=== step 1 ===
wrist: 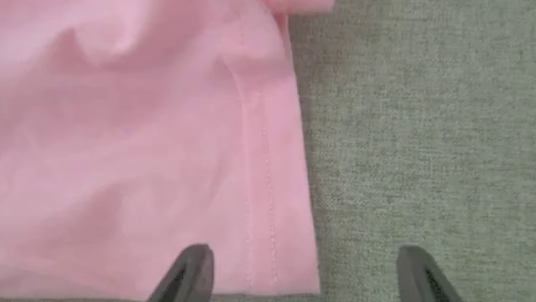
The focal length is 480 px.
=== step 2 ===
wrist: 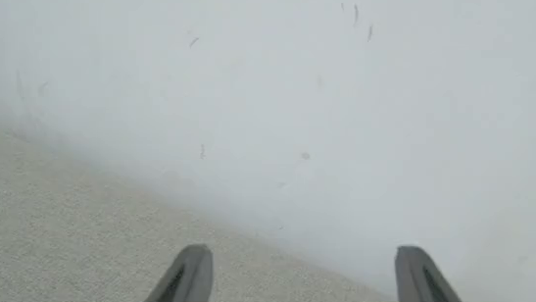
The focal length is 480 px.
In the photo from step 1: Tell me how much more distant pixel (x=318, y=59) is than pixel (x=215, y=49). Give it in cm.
2.4 cm
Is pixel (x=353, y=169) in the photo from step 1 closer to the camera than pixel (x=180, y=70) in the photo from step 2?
yes
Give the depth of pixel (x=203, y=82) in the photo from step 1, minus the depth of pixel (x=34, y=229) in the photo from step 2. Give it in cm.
-24.1 cm
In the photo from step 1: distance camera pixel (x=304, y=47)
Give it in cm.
17.2 cm
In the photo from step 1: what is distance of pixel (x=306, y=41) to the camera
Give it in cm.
17.3 cm
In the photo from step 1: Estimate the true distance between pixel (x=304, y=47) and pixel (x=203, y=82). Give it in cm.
4.3 cm
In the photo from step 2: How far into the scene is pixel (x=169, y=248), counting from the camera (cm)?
40.9 cm
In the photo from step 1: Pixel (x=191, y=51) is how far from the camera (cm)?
14.6 cm
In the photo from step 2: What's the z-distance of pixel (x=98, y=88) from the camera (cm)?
61.0 cm
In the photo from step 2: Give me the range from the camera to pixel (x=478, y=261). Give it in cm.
51.1 cm
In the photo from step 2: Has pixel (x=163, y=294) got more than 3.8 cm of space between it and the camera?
yes
